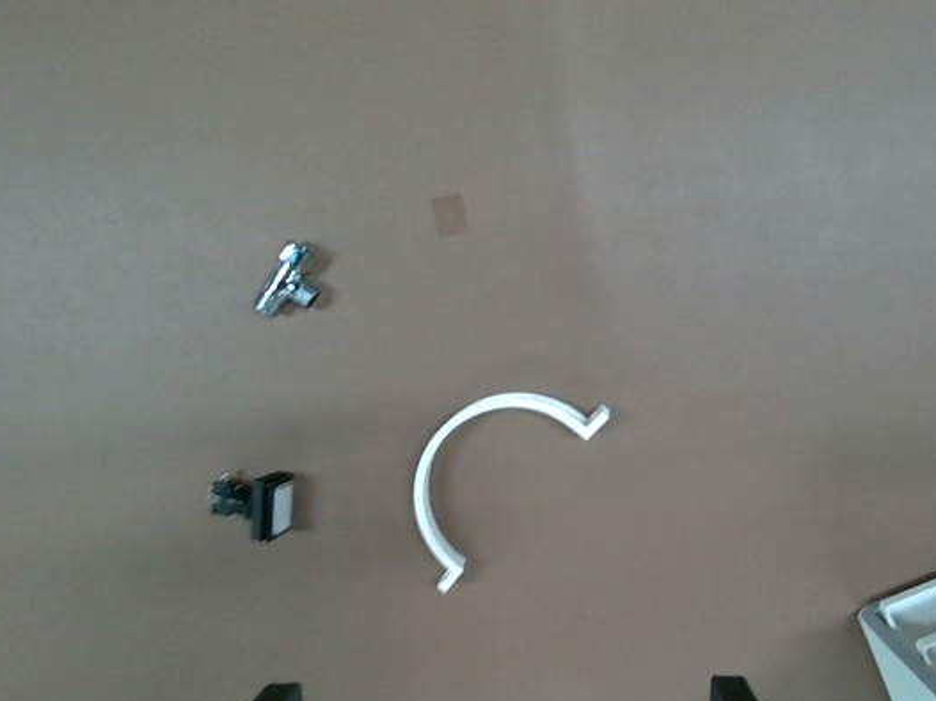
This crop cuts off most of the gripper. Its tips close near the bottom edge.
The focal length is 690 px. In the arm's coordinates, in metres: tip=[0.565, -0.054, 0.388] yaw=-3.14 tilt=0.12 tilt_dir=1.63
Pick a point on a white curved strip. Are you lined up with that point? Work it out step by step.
White curved strip: at (562, 412)
Spot straight below the gripper: (537, 411)
Gap right in the image ≈ 0.019 m
Gap up in the image ≈ -0.001 m
Image right, in the arm's axes = (cos(yaw), sin(yaw)) = (cos(-3.14), sin(-3.14)) = (-1.000, -0.002)
Image up, in the arm's axes = (-sin(yaw), cos(yaw)) = (0.002, -1.000)
Move = gap right × image right + gap up × image up = 0.019 × (-1.000, -0.002) + (-0.001) × (0.002, -1.000) = (-0.019, 0.001) m
Goal = tip + move = (0.565, -0.054) + (-0.019, 0.001) = (0.546, -0.053) m
Distance to move = √((-0.019)² + 0.001²) = 0.019 m
Lined up (within 0.02 m)? 0.019 < 0.02, so yes
